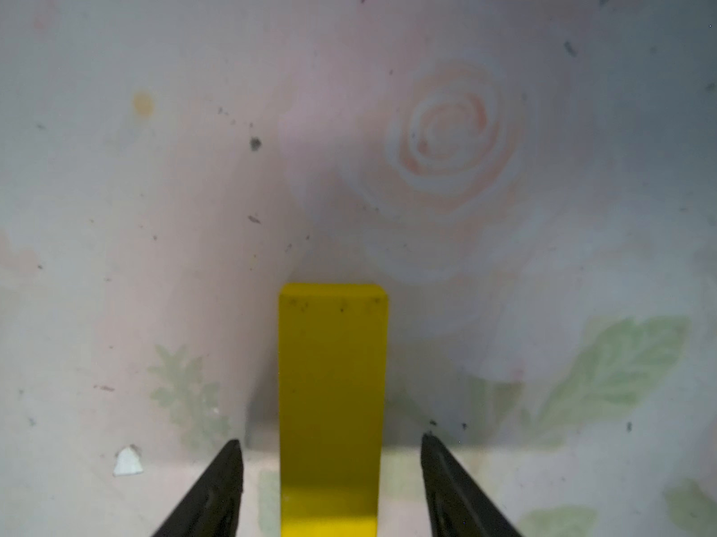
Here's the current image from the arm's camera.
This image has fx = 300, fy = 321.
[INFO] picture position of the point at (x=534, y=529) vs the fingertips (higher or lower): lower
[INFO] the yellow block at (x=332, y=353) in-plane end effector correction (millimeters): right by 2; up by 33
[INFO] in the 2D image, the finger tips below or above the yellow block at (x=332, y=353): below
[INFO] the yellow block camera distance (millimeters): 83
